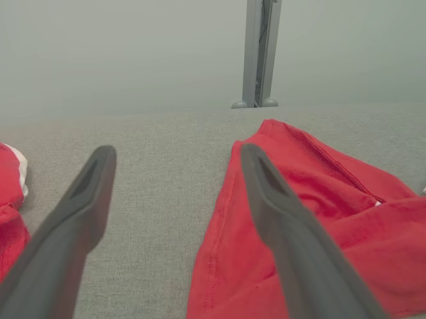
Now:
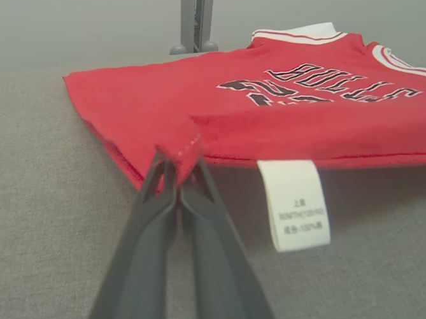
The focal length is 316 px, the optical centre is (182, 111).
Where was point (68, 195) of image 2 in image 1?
[145, 217]
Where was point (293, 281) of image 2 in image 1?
hidden
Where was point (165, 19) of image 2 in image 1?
[229, 77]
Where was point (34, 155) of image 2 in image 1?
[117, 183]
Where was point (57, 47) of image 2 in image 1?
[132, 100]
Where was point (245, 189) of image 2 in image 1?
hidden
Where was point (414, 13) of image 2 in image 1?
out of view
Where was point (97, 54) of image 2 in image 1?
[165, 107]
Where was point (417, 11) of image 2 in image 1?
out of view
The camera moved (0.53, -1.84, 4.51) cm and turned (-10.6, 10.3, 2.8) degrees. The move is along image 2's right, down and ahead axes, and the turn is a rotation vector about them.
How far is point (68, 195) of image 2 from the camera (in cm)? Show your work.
Same point in image 1: (145, 217)
Lens distortion: small
Without the rotation = (145, 217) rotated by (10.6, -10.3, -2.8) degrees = (92, 161)
Shift in y = 161 − 195 = -34 px
Pixels from centre = 161 − 111 = 50 px
Depth = (focal length × move down − pixels from centre × move ahead) / shift = (316 × (-1.84) − 50 × 4.51) / (-34) = (-581.44 − 225.5) / (-34) = -806.94 / (-34) = 23.7 cm
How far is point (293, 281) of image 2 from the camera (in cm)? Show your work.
Same point in image 1: hidden, so can't triangulate
Depth ≈ 19.3 cm
